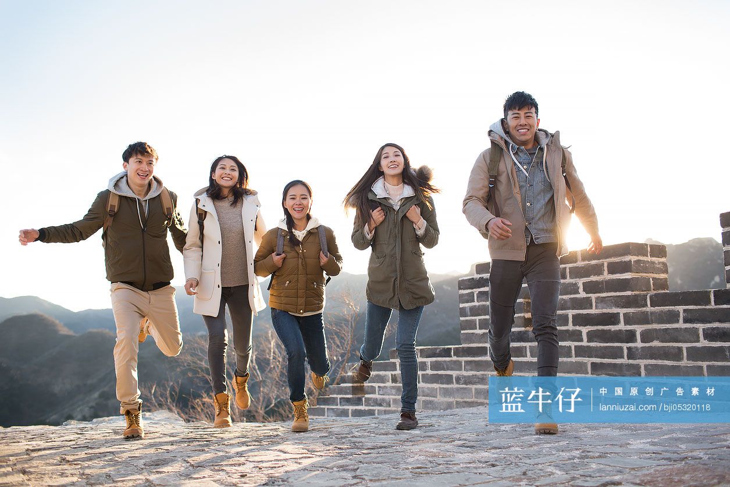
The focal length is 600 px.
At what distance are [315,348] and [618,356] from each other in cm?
252

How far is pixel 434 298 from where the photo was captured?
13.2 ft

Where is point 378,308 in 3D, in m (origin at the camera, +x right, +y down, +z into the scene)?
(0.09, 0.45, 4.13)

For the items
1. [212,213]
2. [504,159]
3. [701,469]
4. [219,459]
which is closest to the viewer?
[701,469]

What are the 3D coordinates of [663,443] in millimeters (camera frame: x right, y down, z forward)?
(1450, 970, 2898)

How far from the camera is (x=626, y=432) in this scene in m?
3.37

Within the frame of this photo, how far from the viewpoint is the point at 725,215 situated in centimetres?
457

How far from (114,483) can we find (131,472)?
25 cm

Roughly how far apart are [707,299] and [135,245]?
4161mm

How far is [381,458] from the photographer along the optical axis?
277cm

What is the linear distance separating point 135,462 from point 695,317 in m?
3.97

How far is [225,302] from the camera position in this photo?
15.2 ft

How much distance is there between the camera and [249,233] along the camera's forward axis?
4.68 m

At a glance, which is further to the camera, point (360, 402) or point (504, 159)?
point (360, 402)

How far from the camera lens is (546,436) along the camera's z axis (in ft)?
10.8

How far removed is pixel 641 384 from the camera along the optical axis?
4.71 meters

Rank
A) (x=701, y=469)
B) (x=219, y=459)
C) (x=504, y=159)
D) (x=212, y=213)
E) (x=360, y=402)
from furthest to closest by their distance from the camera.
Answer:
1. (x=360, y=402)
2. (x=212, y=213)
3. (x=504, y=159)
4. (x=219, y=459)
5. (x=701, y=469)

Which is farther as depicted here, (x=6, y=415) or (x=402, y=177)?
(x=6, y=415)

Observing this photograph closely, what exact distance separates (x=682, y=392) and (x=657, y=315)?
0.63 meters

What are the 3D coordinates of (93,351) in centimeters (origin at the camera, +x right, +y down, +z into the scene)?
(-1238, 492, 2730)

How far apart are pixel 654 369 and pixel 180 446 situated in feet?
11.7

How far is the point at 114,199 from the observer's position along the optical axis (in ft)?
13.5

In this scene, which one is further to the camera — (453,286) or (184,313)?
(184,313)
